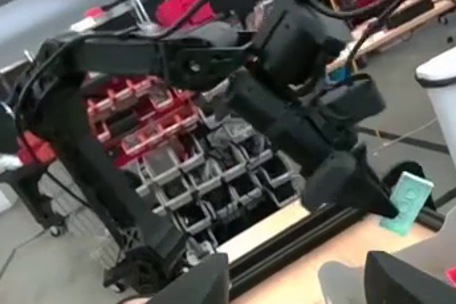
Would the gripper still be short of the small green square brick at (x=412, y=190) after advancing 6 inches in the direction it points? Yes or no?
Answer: Yes.
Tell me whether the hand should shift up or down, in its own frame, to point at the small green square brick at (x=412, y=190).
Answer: Down.
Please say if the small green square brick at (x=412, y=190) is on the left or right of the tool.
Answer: right
